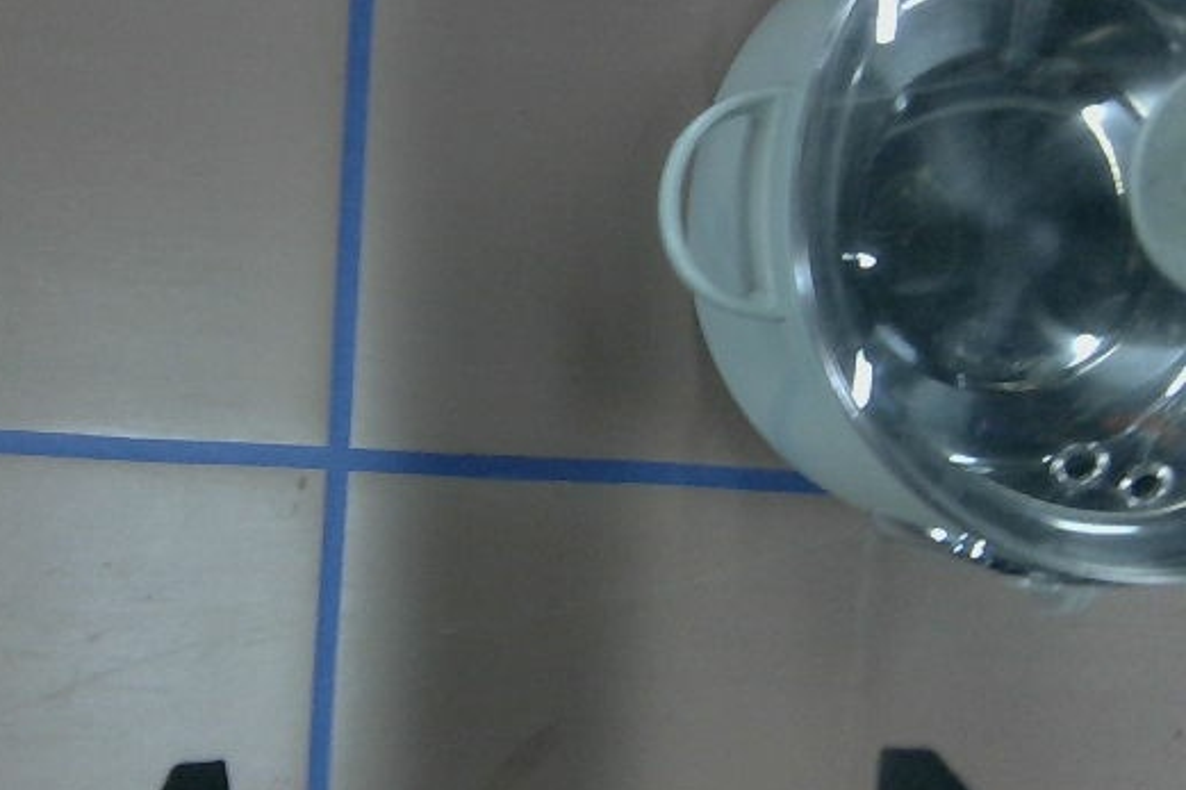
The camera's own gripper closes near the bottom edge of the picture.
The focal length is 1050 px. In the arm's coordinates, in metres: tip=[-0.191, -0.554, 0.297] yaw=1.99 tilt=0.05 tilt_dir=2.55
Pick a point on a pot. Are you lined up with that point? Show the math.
Pot: pixel (925, 194)
Where the gripper would land: (465, 480)
Gap right in the image ≈ 0.180 m
Gap up in the image ≈ 0.116 m
Image right, in the arm's axes = (cos(yaw), sin(yaw)) = (cos(1.99), sin(1.99)) = (-0.407, 0.913)
Image up, in the arm's axes = (-sin(yaw), cos(yaw)) = (-0.913, -0.407)
Move = gap right × image right + gap up × image up = 0.180 × (-0.407, 0.913) + 0.116 × (-0.913, -0.407) = (-0.179, 0.117) m
Goal = tip + move = (-0.191, -0.554) + (-0.179, 0.117) = (-0.370, -0.437) m
Distance to move = √((-0.179)² + 0.117²) = 0.214 m
Lined up (within 0.02 m)? 0.214 ≥ 0.02, so no
